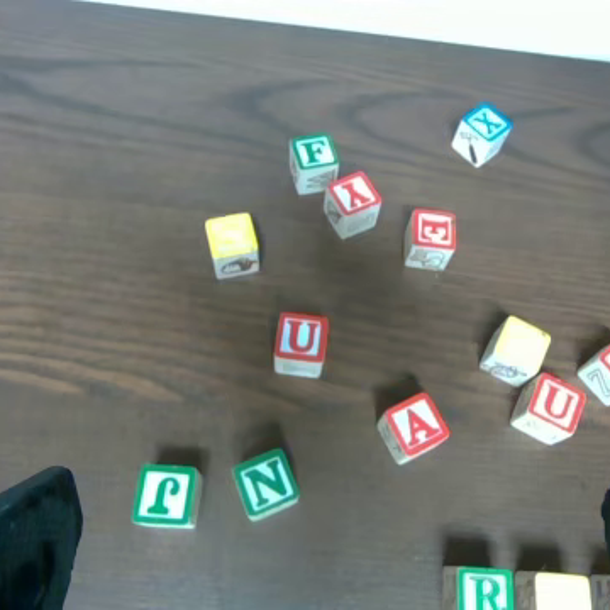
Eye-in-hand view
Prompt: Taking the plain cube at column 515, row 349 as the fixed target, in which direction, right or left, must the yellow block at column 229, row 229 travel within the frame?
1: left
2: right
Response: 2

Prompt: Horizontal direction for moving the plain cube at column 515, row 349 to the baseball-face cube at column 302, row 329? (left/right)
1: left
2: right
Response: 1

Prompt: If the robot picked up the yellow block at column 229, row 229 and carried it over to the baseball-face cube at column 302, row 329, would it move up or down in the image?
1: down
2: up
Response: 1

Prompt: Image question: is the yellow block at column 229, row 229 up or down from the plain cube at column 515, row 349?
1: up
2: down
Response: 1

